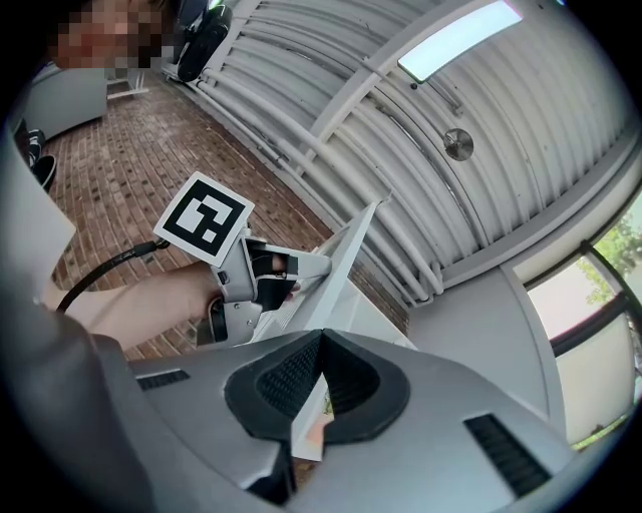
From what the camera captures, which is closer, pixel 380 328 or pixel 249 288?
pixel 249 288

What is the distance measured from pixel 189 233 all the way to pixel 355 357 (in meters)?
0.140

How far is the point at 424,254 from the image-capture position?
57.62 inches

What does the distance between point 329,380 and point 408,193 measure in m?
1.493

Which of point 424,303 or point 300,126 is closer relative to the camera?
point 300,126

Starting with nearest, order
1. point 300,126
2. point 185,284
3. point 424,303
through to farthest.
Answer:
point 185,284
point 300,126
point 424,303

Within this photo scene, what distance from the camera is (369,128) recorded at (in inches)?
40.90

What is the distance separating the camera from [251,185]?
3.234ft

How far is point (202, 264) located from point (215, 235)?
48mm

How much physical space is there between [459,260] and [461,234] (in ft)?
0.995

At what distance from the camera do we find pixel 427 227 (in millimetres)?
1295

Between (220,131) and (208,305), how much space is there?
68.93 inches

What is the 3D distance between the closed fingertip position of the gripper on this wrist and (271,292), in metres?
0.082

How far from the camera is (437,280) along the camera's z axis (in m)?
1.144

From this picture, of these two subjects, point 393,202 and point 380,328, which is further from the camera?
point 393,202

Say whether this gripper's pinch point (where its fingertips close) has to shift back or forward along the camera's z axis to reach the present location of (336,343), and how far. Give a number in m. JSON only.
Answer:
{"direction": "back", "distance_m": 0.020}

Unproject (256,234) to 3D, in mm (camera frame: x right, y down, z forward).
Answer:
(-386, -112, 835)

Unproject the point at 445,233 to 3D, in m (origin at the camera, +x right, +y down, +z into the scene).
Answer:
(1.216, -0.199, 1.247)

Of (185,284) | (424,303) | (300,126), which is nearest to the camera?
(185,284)

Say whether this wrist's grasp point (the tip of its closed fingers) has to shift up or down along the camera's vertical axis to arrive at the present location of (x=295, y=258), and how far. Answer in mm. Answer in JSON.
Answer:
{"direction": "up", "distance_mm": 49}

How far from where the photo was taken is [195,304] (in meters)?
0.120

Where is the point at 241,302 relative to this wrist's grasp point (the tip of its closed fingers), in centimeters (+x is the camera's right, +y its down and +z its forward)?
(-7.1, -0.7, 2.4)

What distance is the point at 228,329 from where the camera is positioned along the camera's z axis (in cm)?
12.3

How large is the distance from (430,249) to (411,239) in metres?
0.245

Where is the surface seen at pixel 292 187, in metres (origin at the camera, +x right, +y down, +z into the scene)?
(-0.268, -0.588, 1.264)

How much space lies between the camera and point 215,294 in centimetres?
12.9

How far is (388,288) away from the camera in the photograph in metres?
1.494
